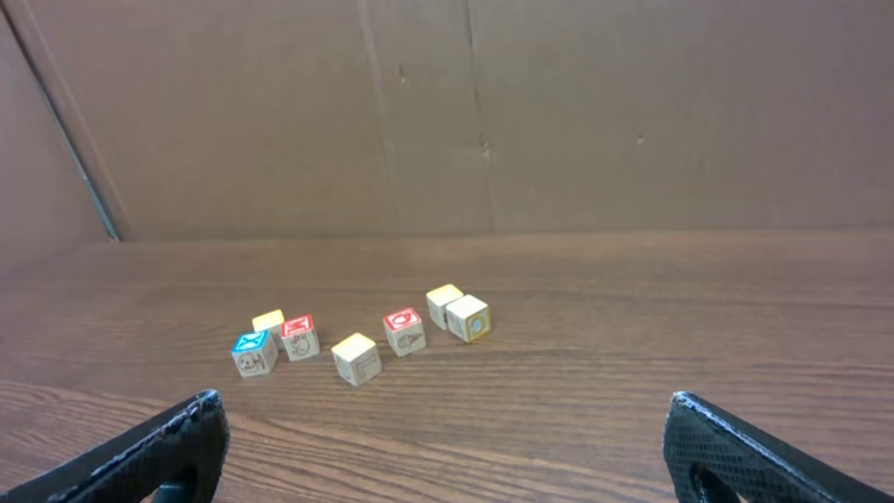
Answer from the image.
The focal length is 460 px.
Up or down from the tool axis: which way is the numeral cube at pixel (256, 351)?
down
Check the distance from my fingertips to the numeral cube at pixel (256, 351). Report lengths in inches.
14.9
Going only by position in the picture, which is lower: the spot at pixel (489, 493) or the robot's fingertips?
the spot at pixel (489, 493)
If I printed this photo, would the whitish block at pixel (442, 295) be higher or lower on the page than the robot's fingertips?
higher
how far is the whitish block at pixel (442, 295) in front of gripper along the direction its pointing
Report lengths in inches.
12.7
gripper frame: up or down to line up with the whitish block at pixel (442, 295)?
down
